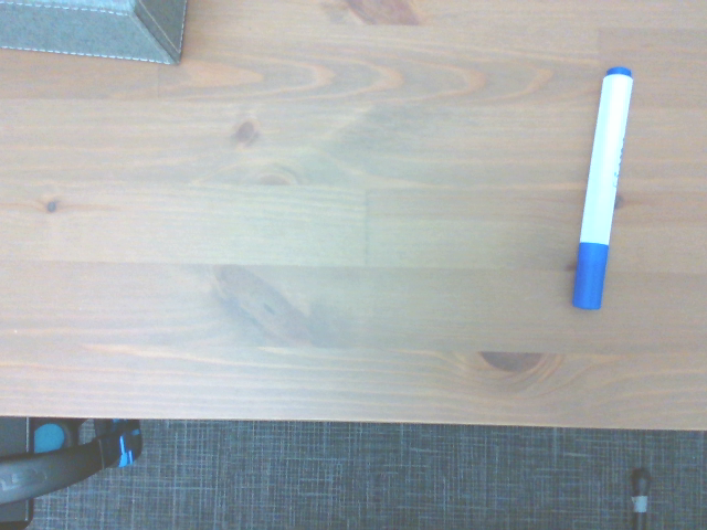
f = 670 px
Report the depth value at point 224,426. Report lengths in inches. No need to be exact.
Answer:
I'd estimate 43 inches.
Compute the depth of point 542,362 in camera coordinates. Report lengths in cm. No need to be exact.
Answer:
The camera is 37 centimetres from point 542,362.
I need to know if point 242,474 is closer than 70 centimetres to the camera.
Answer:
no
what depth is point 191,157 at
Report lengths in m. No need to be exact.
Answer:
Point 191,157 sits about 0.37 metres away.
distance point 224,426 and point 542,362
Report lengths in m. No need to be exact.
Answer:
I'd say 0.81 metres.
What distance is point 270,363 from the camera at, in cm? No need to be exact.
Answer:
It's roughly 37 centimetres from the lens.
